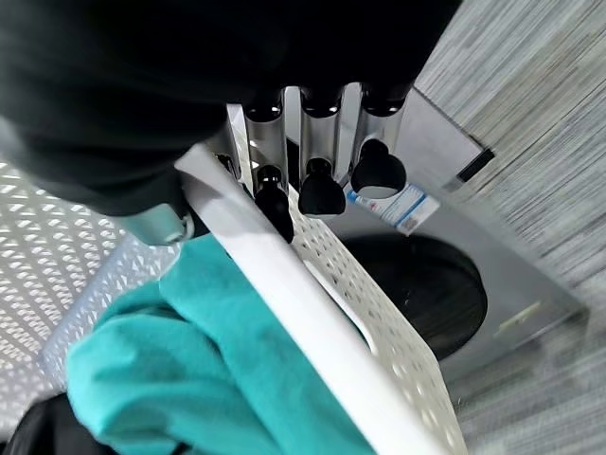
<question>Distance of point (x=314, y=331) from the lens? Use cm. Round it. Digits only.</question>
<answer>9</answer>
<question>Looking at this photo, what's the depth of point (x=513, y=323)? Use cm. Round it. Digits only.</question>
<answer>55</answer>
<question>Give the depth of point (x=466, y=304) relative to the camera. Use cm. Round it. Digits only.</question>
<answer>50</answer>
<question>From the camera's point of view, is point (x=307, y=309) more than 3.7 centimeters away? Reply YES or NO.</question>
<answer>YES</answer>
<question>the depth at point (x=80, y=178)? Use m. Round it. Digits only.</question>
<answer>0.06</answer>
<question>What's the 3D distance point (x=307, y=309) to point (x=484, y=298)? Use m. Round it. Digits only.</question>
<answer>0.52</answer>
